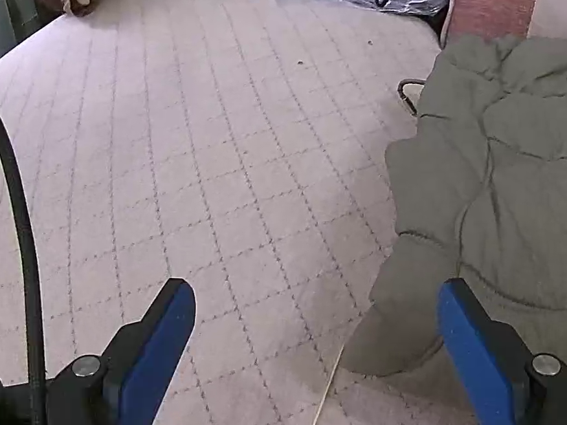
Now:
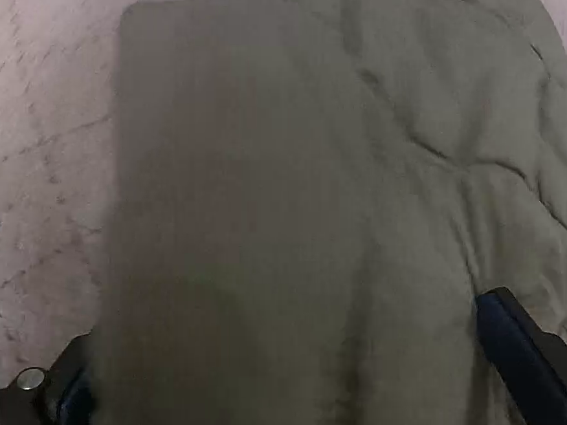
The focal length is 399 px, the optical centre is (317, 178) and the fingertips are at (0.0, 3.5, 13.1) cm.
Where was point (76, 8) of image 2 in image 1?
[358, 150]
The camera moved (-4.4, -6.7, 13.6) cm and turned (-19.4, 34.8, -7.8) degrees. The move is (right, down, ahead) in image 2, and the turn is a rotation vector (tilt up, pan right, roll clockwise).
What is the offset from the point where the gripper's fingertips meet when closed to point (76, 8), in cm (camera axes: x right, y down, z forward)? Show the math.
Same point in image 1: (358, 150)
Lens distortion: too large to triangulate
Estimated depth ≈ 13.2 cm
Right of the camera ≈ -10.0 cm
Down from the camera ≈ -7.1 cm
From the fingertips = (right, down, depth) - fingertips = (-10.0, -7.1, 13.2) - (0.0, 3.5, 13.1) = (-10.0, -10.6, 0.1) cm
Would closing now pinch that exact spot? no
